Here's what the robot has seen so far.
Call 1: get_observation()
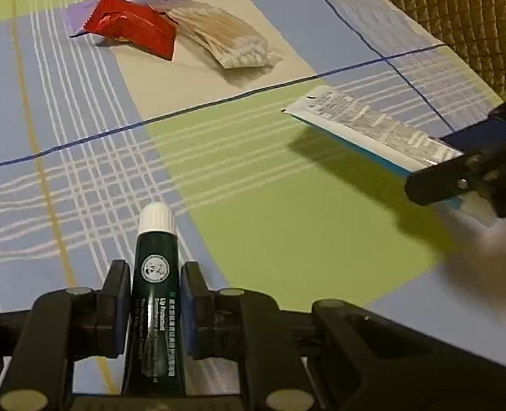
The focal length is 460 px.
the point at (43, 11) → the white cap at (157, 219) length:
30.6 cm
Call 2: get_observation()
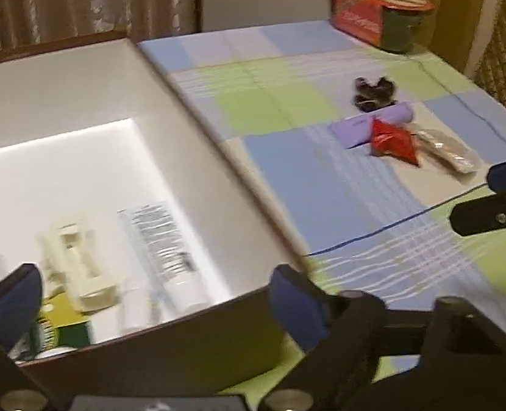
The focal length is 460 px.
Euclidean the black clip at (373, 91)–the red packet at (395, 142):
9.3 cm
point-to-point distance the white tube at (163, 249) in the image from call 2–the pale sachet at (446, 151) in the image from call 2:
34.0 cm
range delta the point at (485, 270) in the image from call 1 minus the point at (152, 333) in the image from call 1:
15.1 cm
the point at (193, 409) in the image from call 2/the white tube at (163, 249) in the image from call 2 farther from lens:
the white tube at (163, 249) in the image from call 2
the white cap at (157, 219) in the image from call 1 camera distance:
15.9 cm
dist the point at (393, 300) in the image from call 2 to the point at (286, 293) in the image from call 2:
27.3 cm
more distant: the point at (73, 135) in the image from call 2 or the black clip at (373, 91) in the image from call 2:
the black clip at (373, 91) in the image from call 2
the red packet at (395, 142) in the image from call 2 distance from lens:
49.9 cm
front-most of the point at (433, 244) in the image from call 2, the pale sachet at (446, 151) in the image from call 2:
the point at (433, 244) in the image from call 2
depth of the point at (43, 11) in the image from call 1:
35.3 cm
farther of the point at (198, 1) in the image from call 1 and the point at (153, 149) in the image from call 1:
the point at (198, 1) in the image from call 1
